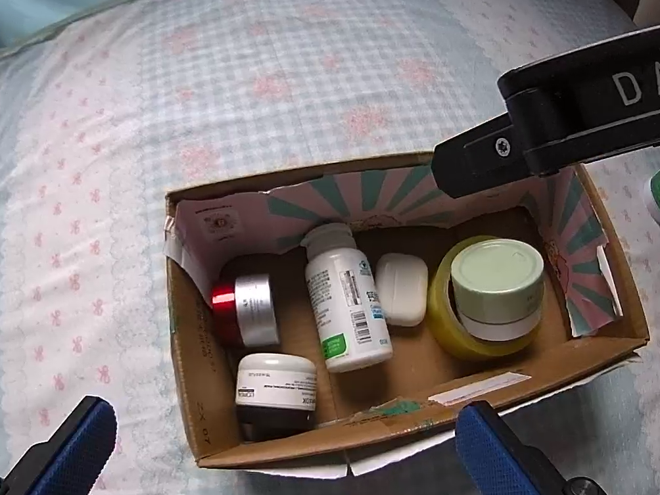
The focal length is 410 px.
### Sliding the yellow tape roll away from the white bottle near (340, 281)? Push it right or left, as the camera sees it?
right

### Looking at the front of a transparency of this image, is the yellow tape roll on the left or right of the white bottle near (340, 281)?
right

